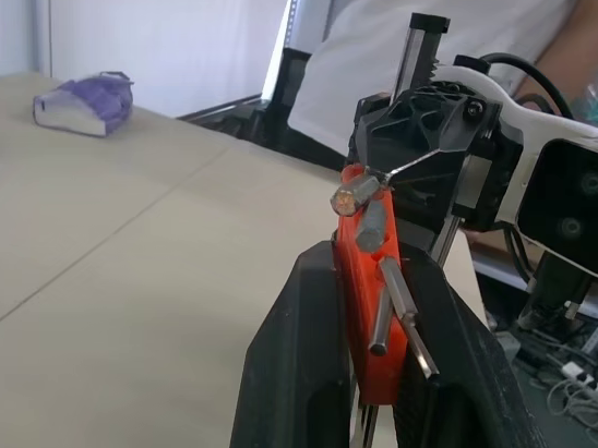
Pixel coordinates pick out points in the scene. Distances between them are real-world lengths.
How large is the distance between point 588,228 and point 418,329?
4.38 inches

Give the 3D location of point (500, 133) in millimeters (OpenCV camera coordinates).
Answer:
(73, -33, 152)

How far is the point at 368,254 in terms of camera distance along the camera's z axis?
0.074 m

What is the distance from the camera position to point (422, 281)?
7.1 centimetres

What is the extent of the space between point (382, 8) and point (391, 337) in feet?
2.322

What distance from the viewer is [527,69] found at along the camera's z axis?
0.688 ft

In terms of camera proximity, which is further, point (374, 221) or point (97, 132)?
point (97, 132)

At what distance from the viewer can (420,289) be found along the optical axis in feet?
0.229

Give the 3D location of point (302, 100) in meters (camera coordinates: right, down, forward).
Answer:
(0.008, -0.231, 0.802)

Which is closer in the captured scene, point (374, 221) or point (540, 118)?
point (374, 221)

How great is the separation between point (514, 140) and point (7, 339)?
33.4cm

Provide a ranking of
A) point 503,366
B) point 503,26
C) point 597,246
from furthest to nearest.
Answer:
point 503,26
point 597,246
point 503,366

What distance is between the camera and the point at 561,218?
0.474 ft

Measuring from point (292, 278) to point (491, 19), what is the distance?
26.07 inches

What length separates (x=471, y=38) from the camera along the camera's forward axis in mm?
607

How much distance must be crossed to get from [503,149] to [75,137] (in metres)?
0.615

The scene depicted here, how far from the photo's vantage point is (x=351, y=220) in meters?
0.083

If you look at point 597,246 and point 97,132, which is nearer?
point 597,246

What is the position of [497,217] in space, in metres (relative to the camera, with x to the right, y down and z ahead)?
(0.075, -0.002, 0.159)

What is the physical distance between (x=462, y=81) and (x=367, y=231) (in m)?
0.118

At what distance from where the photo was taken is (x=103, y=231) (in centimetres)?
43.4

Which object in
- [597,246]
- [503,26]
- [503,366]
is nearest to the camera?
[503,366]

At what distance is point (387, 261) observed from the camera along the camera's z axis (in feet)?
0.235
